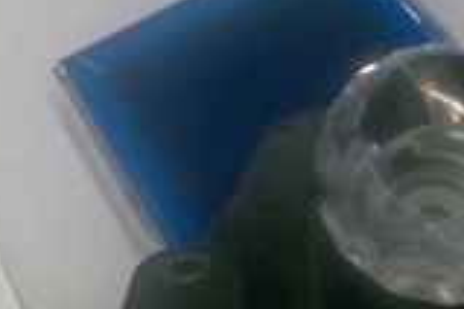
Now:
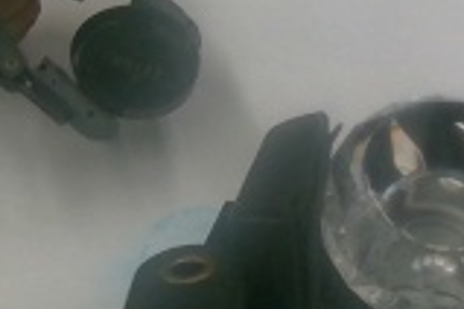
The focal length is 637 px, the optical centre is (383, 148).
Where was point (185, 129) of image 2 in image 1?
out of view
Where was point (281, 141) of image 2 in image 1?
moved
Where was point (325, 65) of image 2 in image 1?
out of view
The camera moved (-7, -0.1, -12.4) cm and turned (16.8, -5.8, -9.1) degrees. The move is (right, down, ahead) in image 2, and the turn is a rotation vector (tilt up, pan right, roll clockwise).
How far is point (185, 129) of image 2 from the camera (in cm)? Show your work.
Same point in image 1: out of view, so can't triangulate
Depth by eye ≈ 33.1 cm
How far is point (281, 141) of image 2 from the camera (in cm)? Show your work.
Same point in image 1: it moved, so can't triangulate
Depth by eye ≈ 9.6 cm
